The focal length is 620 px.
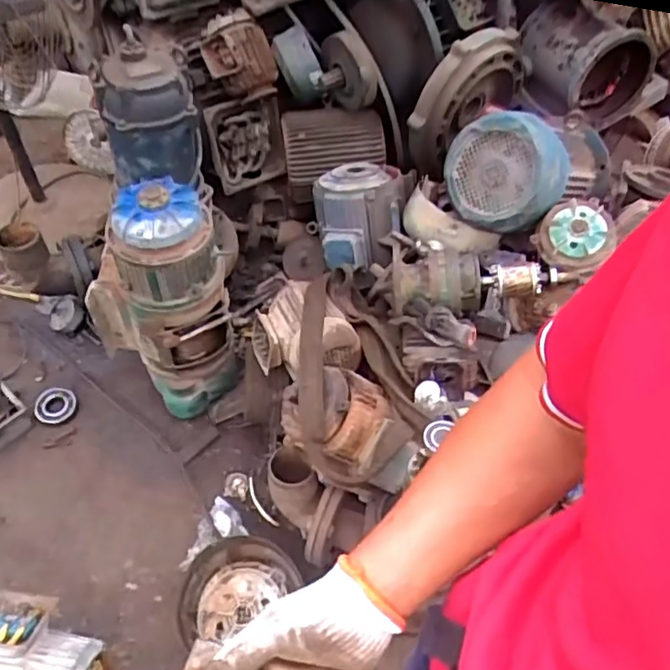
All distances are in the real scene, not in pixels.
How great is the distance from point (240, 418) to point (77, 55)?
158.1cm

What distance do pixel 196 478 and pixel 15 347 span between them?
67.2 centimetres

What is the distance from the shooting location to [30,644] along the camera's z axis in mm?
1020

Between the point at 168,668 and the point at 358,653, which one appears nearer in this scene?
the point at 358,653

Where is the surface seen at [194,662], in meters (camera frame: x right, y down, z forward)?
(-0.103, 0.239, 0.451)

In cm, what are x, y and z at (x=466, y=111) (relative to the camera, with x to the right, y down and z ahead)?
(28.6, -48.6, 134.0)

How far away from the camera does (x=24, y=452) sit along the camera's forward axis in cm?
147.4

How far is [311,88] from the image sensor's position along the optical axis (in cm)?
142.3

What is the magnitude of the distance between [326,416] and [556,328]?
0.748m

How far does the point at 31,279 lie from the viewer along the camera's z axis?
4.849 feet

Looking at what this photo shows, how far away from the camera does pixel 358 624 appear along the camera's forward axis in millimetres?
462

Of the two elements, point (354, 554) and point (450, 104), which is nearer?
point (354, 554)

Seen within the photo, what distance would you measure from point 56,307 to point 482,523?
150.9cm

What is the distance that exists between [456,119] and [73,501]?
1.246 meters

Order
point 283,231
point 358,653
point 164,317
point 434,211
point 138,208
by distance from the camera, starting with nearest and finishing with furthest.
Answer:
point 358,653, point 138,208, point 164,317, point 434,211, point 283,231

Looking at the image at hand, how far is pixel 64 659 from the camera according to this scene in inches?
40.31

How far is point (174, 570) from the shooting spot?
4.371ft

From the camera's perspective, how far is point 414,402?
1.152 m

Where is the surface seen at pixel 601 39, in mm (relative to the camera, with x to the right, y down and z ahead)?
(586, -649, 1357)

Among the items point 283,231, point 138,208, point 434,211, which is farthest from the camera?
point 283,231

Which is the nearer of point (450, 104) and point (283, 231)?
point (450, 104)

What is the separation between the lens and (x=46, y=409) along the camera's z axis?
1504 millimetres

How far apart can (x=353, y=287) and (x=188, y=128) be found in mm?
481
